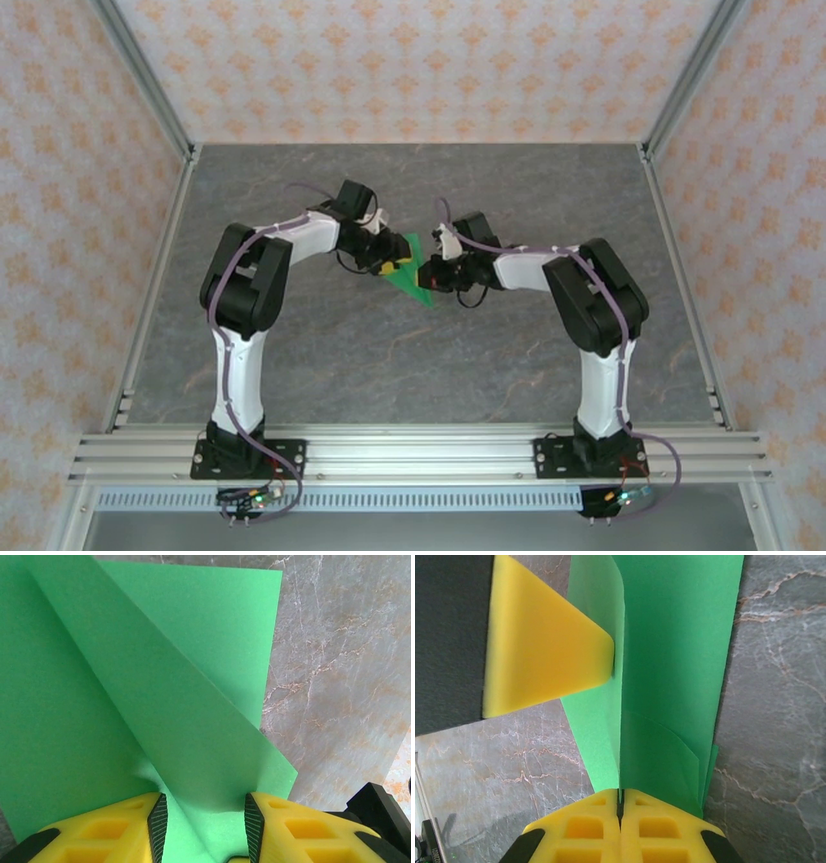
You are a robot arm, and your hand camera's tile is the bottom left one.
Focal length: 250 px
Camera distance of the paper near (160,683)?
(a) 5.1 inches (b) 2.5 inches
b

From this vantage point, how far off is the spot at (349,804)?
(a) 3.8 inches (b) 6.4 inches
b

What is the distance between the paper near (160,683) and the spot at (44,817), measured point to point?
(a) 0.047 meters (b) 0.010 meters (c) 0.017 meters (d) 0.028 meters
a

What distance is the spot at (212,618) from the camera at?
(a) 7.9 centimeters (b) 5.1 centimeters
a

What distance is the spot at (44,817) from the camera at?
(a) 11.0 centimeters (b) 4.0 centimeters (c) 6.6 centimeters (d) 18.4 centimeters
c

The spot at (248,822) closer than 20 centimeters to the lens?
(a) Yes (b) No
a

